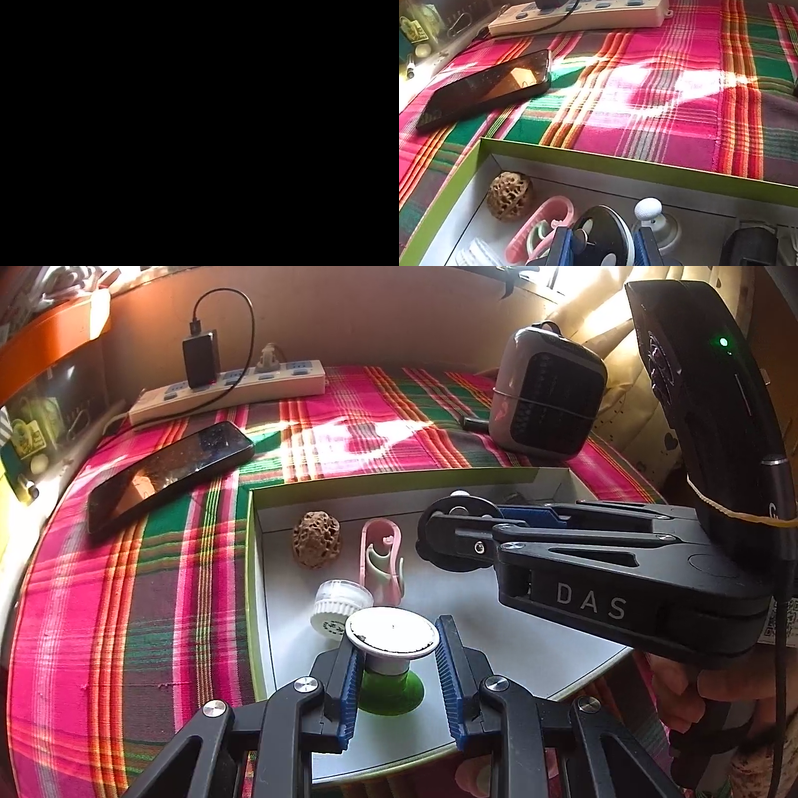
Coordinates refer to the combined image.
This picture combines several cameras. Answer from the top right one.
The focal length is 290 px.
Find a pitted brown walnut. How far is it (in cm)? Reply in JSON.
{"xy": [511, 195], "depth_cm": 16.1}
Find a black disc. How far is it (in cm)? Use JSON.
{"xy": [600, 256], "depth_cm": 10.7}
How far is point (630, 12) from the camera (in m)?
0.294
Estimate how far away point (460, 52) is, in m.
0.403
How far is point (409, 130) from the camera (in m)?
0.288
